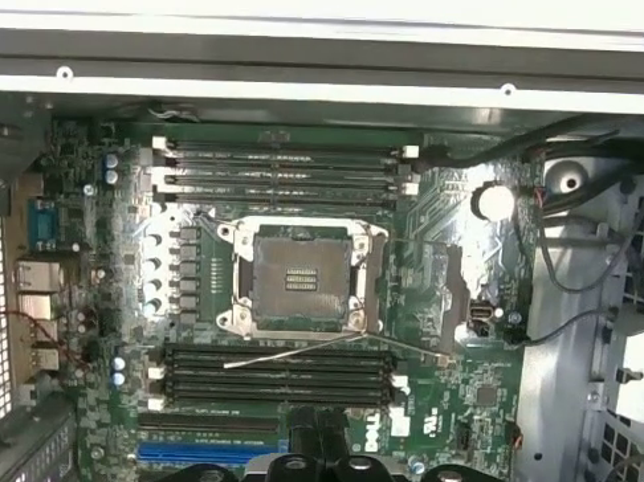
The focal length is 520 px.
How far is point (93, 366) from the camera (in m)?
0.329
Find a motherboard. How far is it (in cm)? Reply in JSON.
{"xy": [255, 274], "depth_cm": 31.8}
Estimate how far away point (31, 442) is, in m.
0.286
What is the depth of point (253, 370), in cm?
32.5
